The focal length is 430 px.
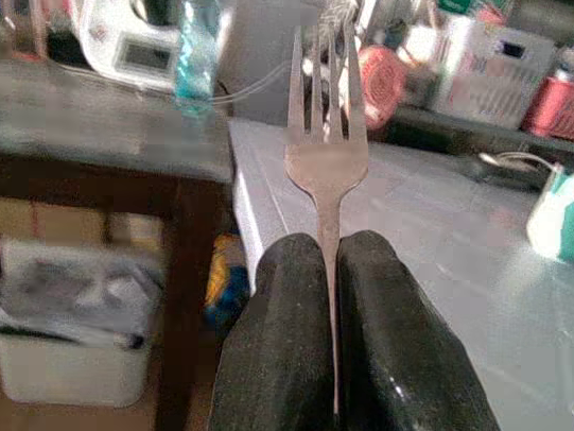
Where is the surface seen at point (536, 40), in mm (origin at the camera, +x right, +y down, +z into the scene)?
(508, -355, 882)

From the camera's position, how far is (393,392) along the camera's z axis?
57 mm

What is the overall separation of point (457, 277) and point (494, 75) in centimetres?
67.4

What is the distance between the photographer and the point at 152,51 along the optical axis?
34.43 inches

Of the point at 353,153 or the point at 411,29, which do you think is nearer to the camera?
the point at 353,153

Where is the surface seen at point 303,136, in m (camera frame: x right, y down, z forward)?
(0.005, -0.024, 0.129)

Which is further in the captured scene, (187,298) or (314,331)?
(187,298)

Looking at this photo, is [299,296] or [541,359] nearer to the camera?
[299,296]

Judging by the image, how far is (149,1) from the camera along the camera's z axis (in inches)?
32.76

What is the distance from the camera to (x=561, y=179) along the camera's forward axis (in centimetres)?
49.1

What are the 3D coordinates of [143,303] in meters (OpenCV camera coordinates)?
(-0.325, 0.199, 0.967)

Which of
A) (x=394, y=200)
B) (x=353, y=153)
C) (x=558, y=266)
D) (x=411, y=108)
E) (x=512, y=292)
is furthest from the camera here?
(x=411, y=108)

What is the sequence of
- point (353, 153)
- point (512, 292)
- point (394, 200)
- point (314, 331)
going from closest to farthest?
point (314, 331) < point (353, 153) < point (512, 292) < point (394, 200)

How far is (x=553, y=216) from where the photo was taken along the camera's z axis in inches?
19.35

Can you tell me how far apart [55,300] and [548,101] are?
117.0 centimetres

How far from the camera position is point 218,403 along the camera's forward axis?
2.32 inches

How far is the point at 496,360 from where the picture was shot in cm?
29.0

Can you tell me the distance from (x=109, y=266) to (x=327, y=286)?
1063mm

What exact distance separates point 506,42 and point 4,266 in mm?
1245

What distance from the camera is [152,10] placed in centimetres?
85.7

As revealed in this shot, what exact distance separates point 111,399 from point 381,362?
110.3 cm

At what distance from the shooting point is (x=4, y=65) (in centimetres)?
83.6

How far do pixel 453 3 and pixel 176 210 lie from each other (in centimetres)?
90.3
